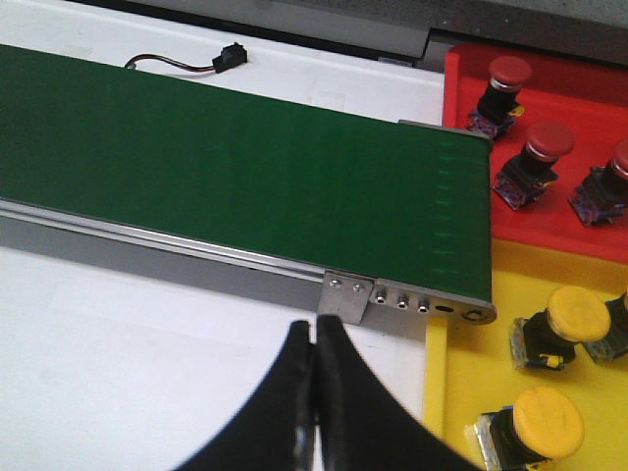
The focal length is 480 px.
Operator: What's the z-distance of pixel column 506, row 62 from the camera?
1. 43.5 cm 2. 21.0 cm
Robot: 1
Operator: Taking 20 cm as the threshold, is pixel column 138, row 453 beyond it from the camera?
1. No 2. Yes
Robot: 2
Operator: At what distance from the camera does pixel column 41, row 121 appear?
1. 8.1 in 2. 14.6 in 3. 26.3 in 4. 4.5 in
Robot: 2
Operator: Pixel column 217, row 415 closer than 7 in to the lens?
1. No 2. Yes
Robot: 1
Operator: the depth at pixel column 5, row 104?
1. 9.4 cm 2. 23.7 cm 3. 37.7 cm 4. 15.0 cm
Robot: 3
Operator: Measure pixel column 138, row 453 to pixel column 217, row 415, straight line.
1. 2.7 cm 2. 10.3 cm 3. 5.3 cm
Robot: 3
